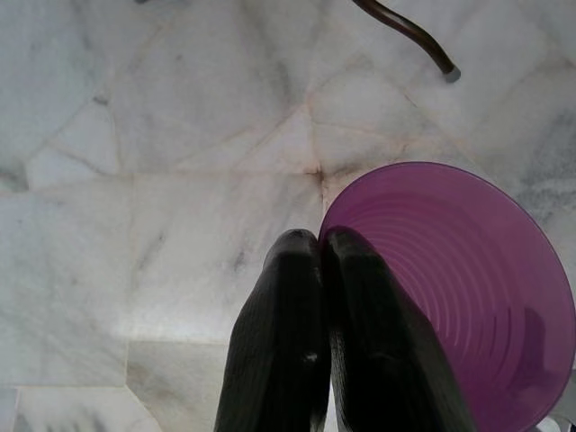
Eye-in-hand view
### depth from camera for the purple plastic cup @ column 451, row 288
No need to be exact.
I'd estimate 13 centimeters.

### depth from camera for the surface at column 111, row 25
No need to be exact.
I'd estimate 80 centimeters.

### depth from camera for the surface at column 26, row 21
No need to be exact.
I'd estimate 82 centimeters.

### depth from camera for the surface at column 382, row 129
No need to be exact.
I'd estimate 69 centimeters.

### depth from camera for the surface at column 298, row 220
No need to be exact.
I'd estimate 69 centimeters.

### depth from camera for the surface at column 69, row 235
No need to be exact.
I'd estimate 74 centimeters.

